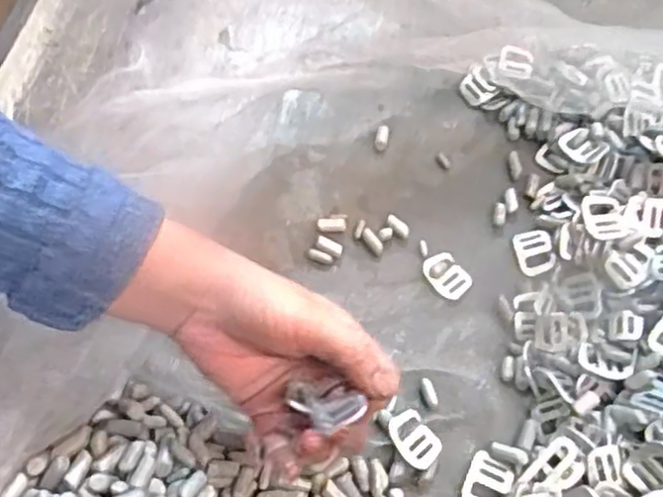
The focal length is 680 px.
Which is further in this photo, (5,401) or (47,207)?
(5,401)

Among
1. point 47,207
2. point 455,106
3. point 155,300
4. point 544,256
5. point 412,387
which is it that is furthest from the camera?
point 455,106

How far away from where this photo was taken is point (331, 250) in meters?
0.47

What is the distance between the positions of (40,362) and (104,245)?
0.358ft

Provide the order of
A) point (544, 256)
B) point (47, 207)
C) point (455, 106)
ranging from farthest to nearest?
point (455, 106), point (544, 256), point (47, 207)

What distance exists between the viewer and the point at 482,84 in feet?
1.77

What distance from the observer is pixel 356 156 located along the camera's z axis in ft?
1.69

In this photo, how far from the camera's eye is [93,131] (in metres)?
0.40

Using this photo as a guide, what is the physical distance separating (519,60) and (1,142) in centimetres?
40.0

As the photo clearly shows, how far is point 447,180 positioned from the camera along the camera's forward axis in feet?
1.71

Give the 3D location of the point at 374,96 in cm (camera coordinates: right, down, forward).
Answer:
(3.3, -11.7, 52.5)

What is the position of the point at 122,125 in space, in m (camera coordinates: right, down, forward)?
(-0.126, -0.074, 0.408)

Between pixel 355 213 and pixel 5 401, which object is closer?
pixel 5 401

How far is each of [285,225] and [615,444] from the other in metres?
0.26

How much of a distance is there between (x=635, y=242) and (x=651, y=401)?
109mm

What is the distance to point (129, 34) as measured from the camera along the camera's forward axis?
1.798ft

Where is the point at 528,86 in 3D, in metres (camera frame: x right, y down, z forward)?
(0.154, -0.126, 0.529)

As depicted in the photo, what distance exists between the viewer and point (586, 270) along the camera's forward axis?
18.18 inches

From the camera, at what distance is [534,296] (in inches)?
18.24

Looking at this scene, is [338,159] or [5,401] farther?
[338,159]

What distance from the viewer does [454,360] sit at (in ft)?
1.46

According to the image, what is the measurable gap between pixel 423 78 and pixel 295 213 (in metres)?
0.16
